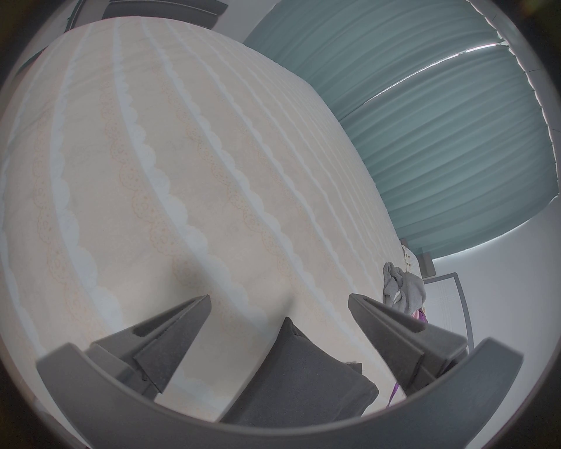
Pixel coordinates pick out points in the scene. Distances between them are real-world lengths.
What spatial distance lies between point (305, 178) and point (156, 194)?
21.8 cm

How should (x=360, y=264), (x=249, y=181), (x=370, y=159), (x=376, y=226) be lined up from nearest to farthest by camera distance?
(x=249, y=181) < (x=360, y=264) < (x=376, y=226) < (x=370, y=159)

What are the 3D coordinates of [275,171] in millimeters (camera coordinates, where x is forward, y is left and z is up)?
(203, 7, 73)

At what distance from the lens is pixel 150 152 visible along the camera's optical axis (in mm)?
99

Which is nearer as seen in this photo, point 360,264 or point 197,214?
point 197,214

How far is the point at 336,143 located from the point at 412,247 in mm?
1570

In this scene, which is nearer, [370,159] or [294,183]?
[294,183]

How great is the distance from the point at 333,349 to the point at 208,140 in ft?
1.01

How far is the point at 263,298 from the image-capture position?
0.13 m

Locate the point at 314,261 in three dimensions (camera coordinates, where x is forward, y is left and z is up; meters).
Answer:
(0.198, -0.046, -0.049)

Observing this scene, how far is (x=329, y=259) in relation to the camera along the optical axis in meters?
0.22

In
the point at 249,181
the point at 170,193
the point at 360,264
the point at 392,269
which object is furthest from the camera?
the point at 392,269

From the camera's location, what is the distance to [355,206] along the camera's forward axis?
40.0 centimetres

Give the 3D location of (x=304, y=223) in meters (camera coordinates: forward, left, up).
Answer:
(0.208, -0.033, 0.002)

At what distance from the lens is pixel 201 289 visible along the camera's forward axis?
0.326 ft

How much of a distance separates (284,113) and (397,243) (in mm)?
1039

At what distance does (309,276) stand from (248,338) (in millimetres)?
101

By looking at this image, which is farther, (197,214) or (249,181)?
(249,181)

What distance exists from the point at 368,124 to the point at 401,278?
4.262 ft

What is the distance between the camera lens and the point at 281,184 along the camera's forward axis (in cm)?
20.3

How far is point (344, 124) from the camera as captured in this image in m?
1.17

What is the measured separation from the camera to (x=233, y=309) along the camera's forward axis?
0.11 meters

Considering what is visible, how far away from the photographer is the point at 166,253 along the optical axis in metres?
0.09
